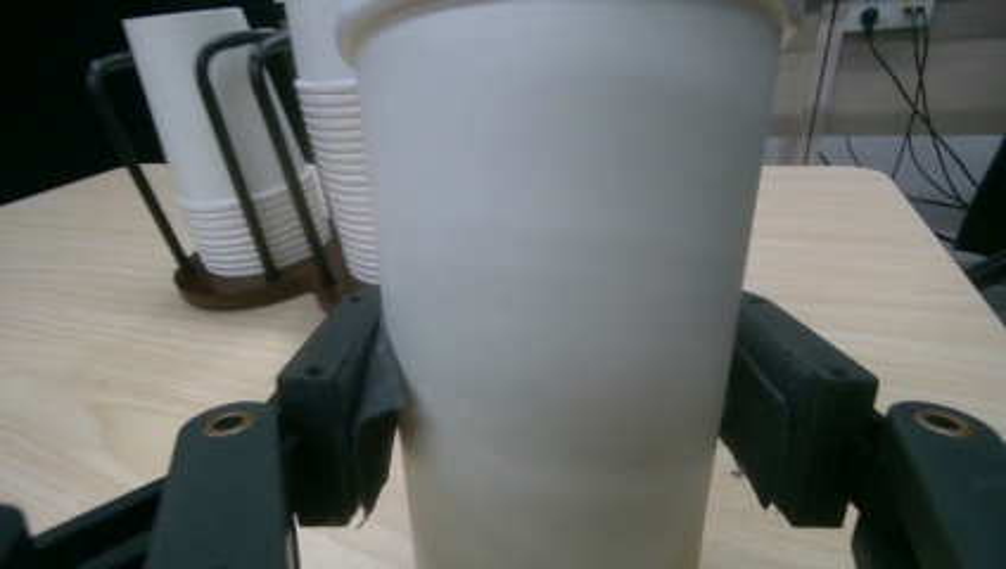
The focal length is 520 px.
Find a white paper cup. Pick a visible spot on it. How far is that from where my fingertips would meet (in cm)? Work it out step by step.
Where the fingertips would meet: pixel (543, 315), depth ≈ 11.2 cm
White paper cup: pixel (563, 112), depth ≈ 5.1 cm
Ahead = object depth − fingertip depth = 5.1 − 11.2 = -6.1 cm
Right of the fingertips ≈ -0.3 cm
Down from the fingertips ≈ -2.4 cm
Straight-line distance = √(ahead² + right² + down²) = √((-6.1)² + (-0.3)² + (-2.4)²) = 6.6 cm
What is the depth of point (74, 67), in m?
1.21
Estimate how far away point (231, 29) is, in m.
0.26
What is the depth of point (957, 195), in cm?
122.5
